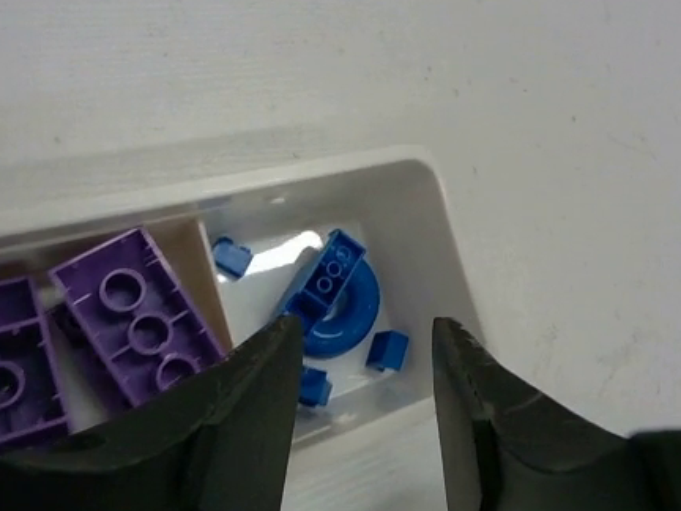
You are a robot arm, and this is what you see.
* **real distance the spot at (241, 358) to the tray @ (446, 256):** 140mm.
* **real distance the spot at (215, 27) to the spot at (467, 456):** 245mm.
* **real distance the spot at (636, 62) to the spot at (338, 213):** 257mm.
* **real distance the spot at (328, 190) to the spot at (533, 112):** 170mm.
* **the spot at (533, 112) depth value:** 348mm.
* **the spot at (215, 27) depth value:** 281mm.
